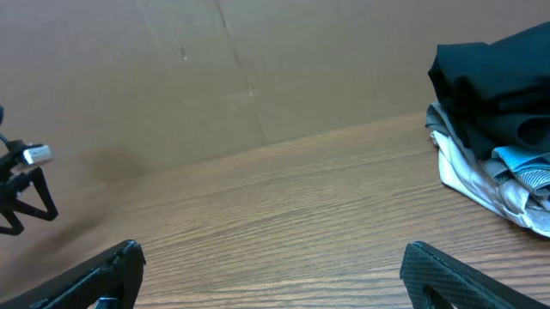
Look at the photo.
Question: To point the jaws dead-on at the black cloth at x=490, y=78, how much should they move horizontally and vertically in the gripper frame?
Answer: Right 194mm and up 30mm.

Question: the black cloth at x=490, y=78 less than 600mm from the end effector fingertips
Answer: Yes.

